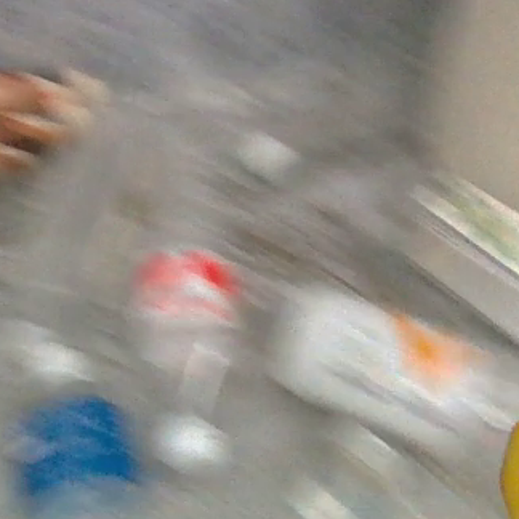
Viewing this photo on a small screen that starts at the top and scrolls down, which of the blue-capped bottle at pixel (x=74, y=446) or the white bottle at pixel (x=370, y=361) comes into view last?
the blue-capped bottle
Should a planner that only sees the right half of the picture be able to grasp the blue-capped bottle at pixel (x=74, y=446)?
no
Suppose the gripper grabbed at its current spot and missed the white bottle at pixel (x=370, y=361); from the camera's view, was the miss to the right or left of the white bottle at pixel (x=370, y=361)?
left
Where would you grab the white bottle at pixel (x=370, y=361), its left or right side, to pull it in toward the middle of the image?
left
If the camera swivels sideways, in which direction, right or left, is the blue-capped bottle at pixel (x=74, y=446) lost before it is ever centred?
right
